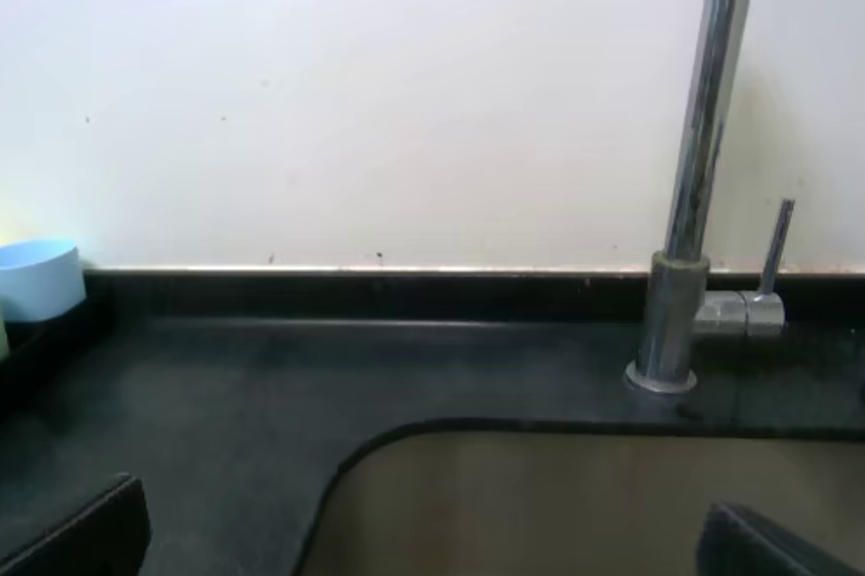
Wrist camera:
Is the metal tap in the direction the gripper goes when it moves left in the camera image?
no
Would the metal tap survive a crop that discards the left half of the image?
yes
